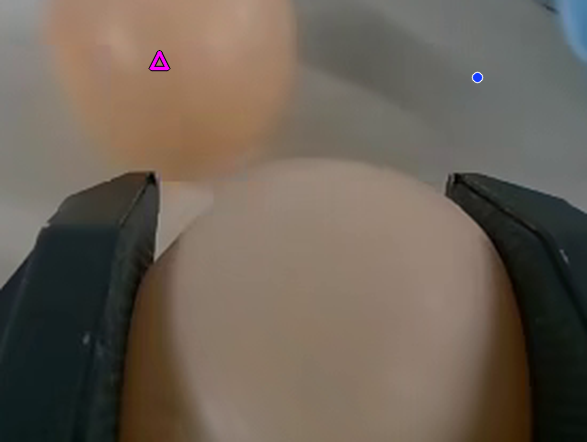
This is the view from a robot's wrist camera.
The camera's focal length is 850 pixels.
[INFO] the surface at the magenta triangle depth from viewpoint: 12 centimeters.
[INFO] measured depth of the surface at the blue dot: 16 centimeters.
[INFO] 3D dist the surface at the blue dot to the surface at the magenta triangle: 7 centimeters.
